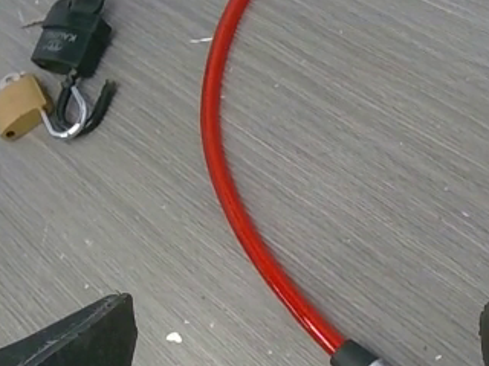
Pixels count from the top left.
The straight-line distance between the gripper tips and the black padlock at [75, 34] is 0.43 metres.
